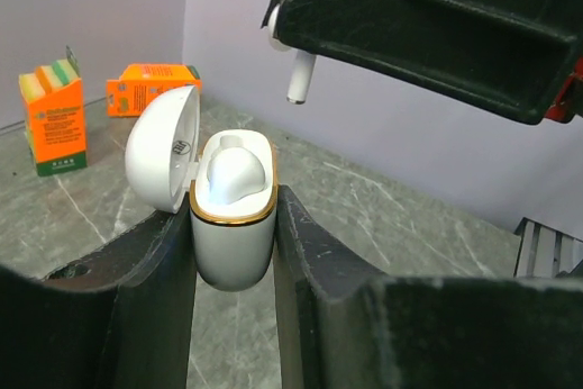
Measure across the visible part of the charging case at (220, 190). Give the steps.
True size ≈ 5.1 cm
Edge pixels: (152, 102), (270, 254)
Size in pixels = √((270 − 152)² + (254 − 102)²) = 192 px
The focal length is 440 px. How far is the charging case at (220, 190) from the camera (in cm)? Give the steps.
Depth = focal length × true size / size in pixels = 440 × 5.1 / 192 = 11.7 cm
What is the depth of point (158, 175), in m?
0.103
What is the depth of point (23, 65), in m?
0.688
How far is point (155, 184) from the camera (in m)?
0.104
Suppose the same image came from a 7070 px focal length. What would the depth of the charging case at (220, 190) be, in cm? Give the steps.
Depth = focal length × true size / size in pixels = 7070 × 5.1 / 192 = 187.8 cm
